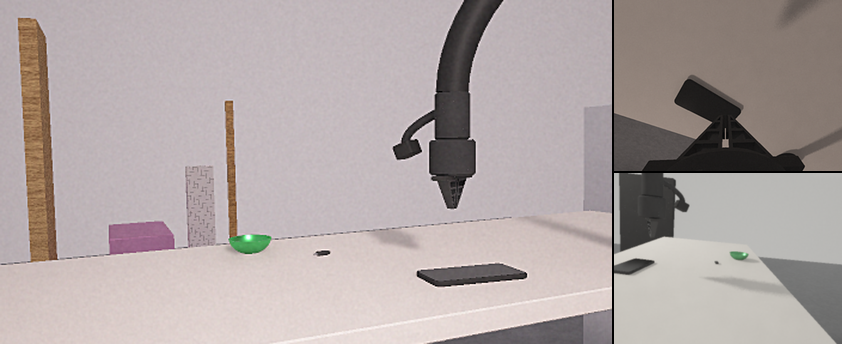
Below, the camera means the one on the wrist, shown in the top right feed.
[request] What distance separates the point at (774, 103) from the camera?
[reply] 20.5 cm.
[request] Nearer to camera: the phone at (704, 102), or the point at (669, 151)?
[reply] The phone at (704, 102).
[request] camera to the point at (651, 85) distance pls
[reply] 17.8 cm.
